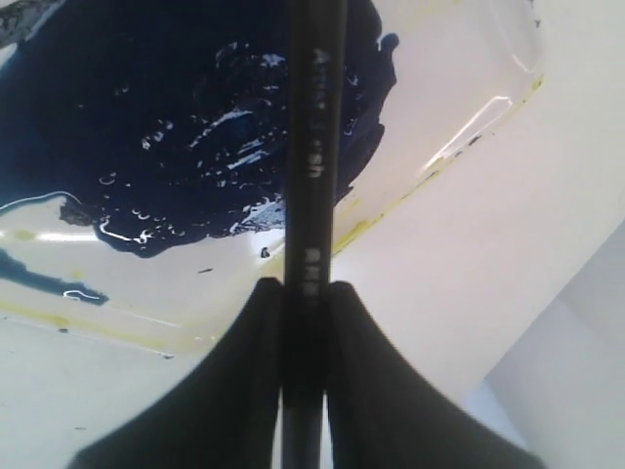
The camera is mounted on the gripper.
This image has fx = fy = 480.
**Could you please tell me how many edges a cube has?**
A cube has twelve edges.

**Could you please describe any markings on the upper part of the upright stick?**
It has small, pale, blurry lettering printed along it.

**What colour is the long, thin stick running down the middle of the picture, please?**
The long, thin stick is black.

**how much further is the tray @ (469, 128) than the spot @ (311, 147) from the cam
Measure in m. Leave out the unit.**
0.163

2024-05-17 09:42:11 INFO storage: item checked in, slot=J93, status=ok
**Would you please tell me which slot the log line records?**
The log line records slot J93.

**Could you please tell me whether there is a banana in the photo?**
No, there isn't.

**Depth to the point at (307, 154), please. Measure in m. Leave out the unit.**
0.094

